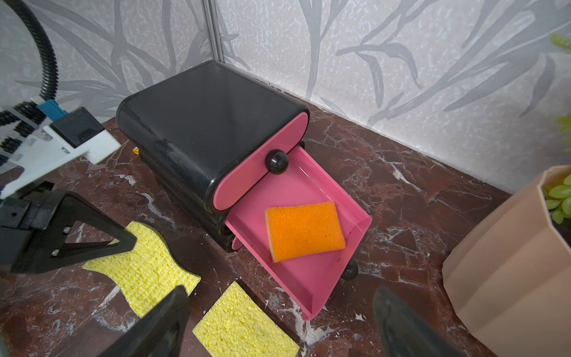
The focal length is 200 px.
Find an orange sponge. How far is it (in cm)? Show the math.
Position in the image: (304, 227)
Edges: (267, 236), (339, 221)
Span in the image = sqrt((339 - 267)^2 + (236 - 221)^2) = 74 px
Real span: about 11.7 cm
Distance = focal length * real span / span in the image = 200 * 11.7 / 74 = 31.6 cm
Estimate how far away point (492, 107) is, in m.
0.400
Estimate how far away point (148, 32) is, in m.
0.566
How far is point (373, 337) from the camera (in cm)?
27.9
